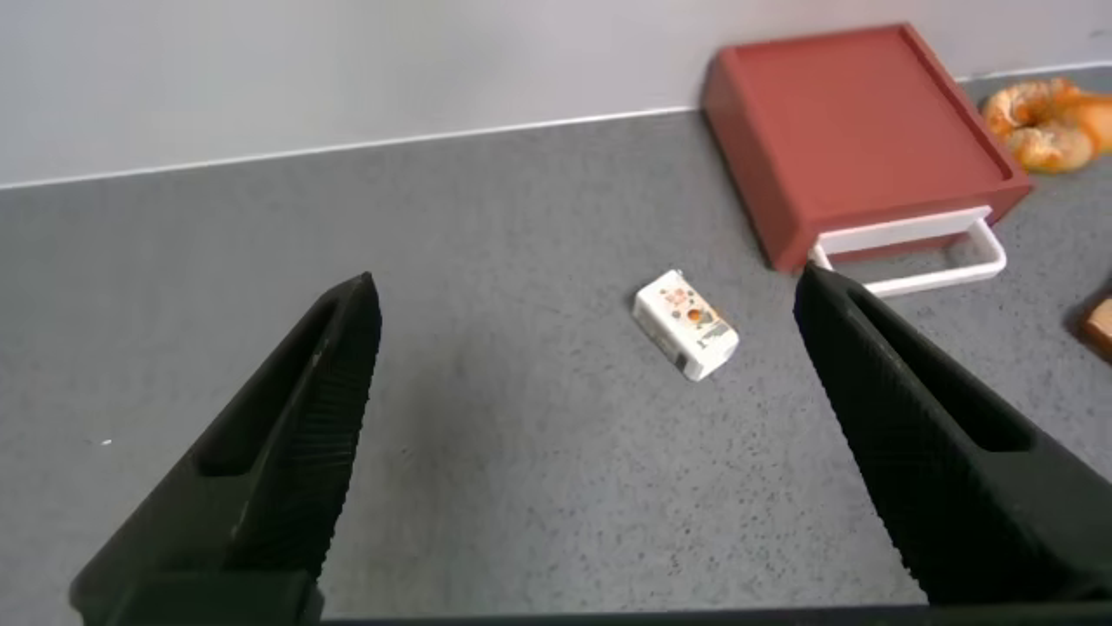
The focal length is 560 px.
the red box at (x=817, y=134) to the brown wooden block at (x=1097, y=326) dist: 26.7 centimeters
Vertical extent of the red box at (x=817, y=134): 8.1 centimeters
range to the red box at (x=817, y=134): 48.8 centimeters
